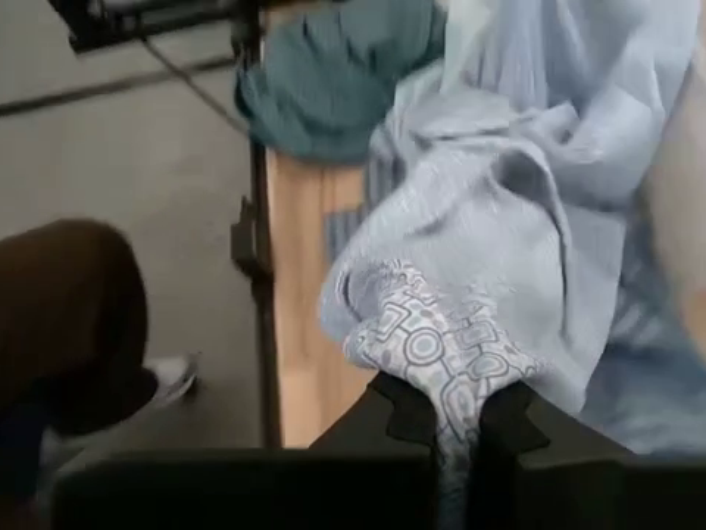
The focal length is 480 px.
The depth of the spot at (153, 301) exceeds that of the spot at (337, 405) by 0.99 metres.
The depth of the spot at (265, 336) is 0.49 metres.
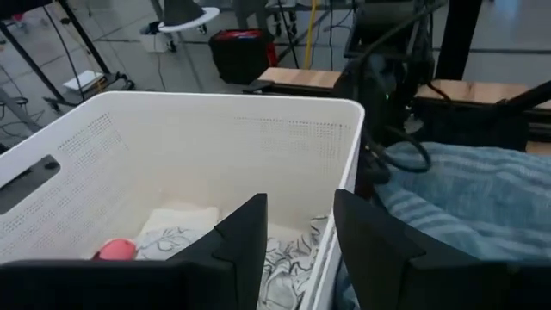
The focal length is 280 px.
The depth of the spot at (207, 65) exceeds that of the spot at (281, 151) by 2.47 metres.
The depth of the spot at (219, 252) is 0.06 metres.
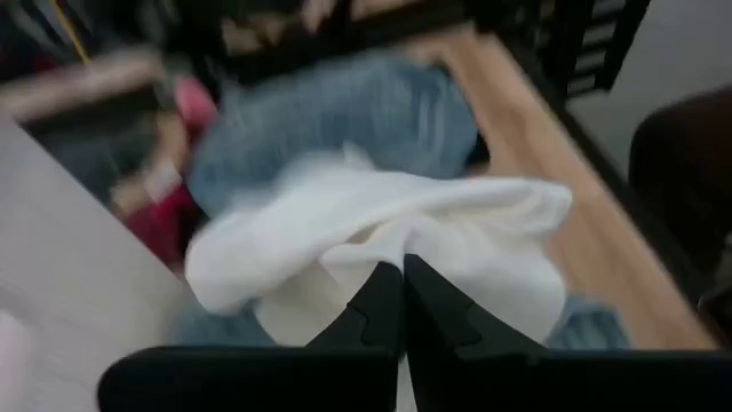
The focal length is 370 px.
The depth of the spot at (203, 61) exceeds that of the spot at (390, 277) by 0.38 metres.
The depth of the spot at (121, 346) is 0.20 metres.
